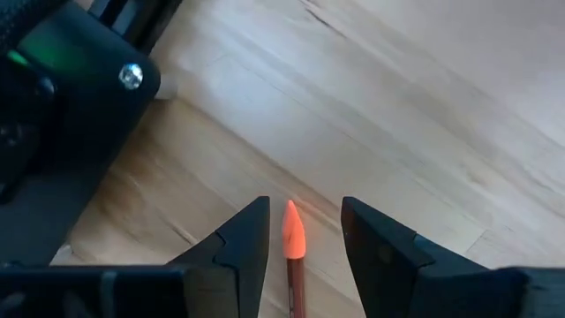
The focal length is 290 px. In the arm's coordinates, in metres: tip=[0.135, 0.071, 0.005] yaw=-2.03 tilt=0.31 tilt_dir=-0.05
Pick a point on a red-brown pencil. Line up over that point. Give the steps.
Red-brown pencil: pixel (293, 228)
Where the gripper would land: (312, 200)
Offset right in the picture ~ -0.008 m
Offset up in the picture ~ -0.011 m
Picture right, in the arm's axes = (cos(yaw), sin(yaw)) = (cos(-2.03), sin(-2.03)) = (-0.443, -0.896)
Picture up, in the arm's axes = (-sin(yaw), cos(yaw)) = (0.896, -0.443)
Move = offset right * picture right + offset up * picture up = -0.008 * (-0.443, -0.896) + (-0.011) * (0.896, -0.443) = (-0.006, 0.012) m
New position = tip + move = (0.135, 0.071) + (-0.006, 0.012) = (0.129, 0.083) m
Distance to move = sqrt((-0.006)**2 + 0.012**2) = 0.013 m
Lined up before moving (within 0.02 m)? 0.013 < 0.02, so yes
